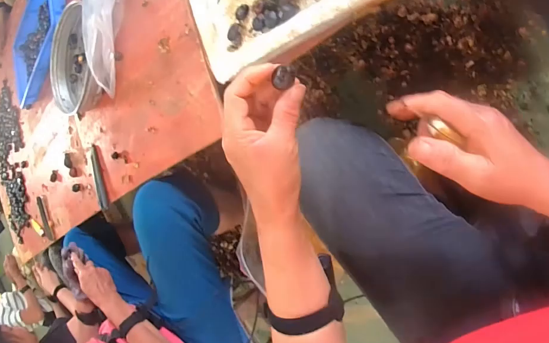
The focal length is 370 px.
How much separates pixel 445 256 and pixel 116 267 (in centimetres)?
79.3

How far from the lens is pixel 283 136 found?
30.9cm

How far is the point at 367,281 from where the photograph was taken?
1.439ft

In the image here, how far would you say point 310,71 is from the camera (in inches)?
34.13

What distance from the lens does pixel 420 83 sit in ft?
2.38

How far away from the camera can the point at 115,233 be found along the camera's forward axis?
1150mm

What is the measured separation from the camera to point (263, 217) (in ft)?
1.11

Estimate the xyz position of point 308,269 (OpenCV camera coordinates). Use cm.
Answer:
(3.0, 9.7, 35.4)

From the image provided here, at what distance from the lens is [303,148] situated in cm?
44.6

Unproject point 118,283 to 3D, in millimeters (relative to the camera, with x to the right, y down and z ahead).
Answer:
(-378, 254, 766)

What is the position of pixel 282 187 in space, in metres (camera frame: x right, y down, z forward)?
(0.007, 0.014, 0.323)

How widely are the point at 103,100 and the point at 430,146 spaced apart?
0.69m

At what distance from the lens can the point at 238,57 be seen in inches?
19.26

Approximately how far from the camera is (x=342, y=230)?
1.408 feet
